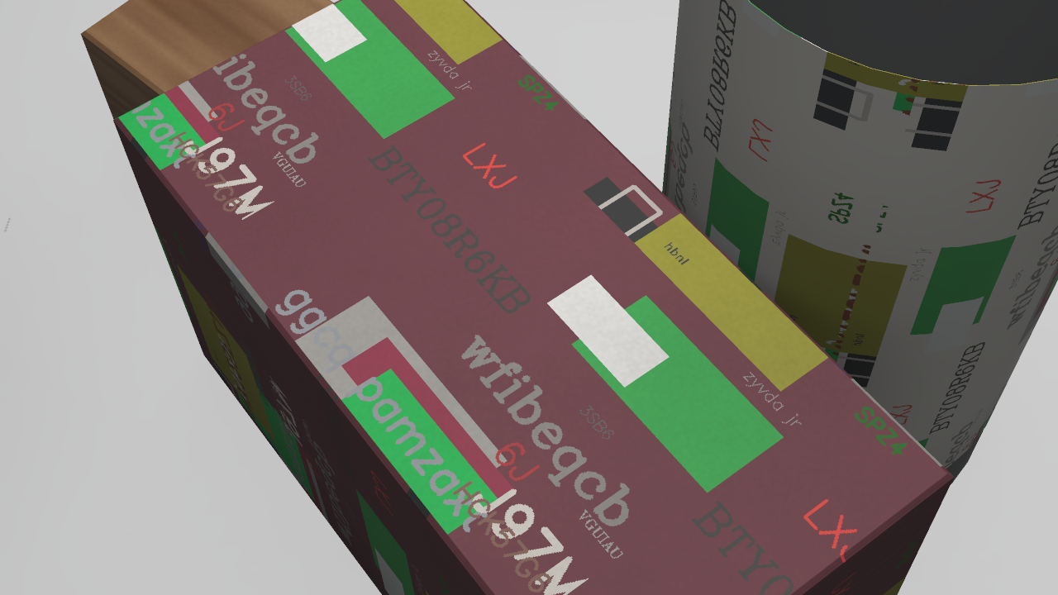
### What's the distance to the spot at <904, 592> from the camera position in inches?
The spot at <904, 592> is at a depth of 11.1in.

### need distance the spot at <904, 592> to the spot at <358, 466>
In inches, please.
The Euclidean distance from the spot at <904, 592> to the spot at <358, 466> measures 4.5in.

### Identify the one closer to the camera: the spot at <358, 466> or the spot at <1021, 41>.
Of the spot at <1021, 41> and the spot at <358, 466>, the one nearer the lens is the spot at <1021, 41>.

